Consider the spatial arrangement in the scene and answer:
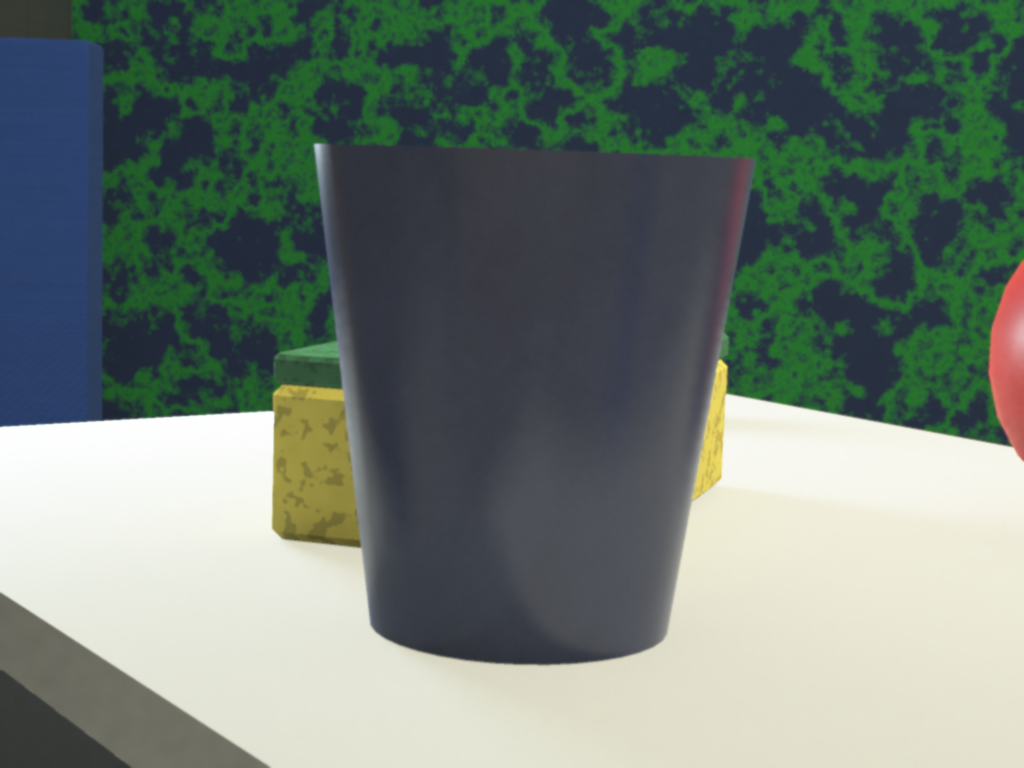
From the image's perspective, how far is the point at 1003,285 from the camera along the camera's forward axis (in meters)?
3.859

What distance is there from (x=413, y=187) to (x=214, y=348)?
164.50 inches

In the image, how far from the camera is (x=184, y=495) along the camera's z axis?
0.385 meters

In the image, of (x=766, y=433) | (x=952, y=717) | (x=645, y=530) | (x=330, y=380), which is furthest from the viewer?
(x=766, y=433)

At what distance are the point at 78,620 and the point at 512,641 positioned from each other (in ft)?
0.235

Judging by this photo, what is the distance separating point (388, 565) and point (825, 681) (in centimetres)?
6.8

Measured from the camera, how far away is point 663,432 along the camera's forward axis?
262 millimetres

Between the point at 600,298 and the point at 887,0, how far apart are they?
3.789 metres

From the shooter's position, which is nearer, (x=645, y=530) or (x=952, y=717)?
(x=952, y=717)

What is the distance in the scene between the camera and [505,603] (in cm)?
26.0

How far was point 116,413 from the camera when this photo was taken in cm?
445.2

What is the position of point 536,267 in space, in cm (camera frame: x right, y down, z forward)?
(0.3, -1.6, 24.7)

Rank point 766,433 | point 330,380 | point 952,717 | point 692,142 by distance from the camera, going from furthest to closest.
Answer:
point 692,142 → point 766,433 → point 330,380 → point 952,717

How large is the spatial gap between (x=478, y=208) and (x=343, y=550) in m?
0.110

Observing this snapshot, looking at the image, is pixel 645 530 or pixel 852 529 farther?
pixel 852 529

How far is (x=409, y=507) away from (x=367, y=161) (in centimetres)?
5.2

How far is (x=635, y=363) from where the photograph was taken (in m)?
0.254

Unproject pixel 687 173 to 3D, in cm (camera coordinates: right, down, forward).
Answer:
(2.5, -3.0, 25.1)

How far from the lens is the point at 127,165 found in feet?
14.331

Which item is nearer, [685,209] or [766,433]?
[685,209]

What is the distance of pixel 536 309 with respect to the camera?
248 millimetres

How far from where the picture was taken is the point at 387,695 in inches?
9.66

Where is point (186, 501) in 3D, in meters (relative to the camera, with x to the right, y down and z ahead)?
(-0.070, 0.025, 0.378)
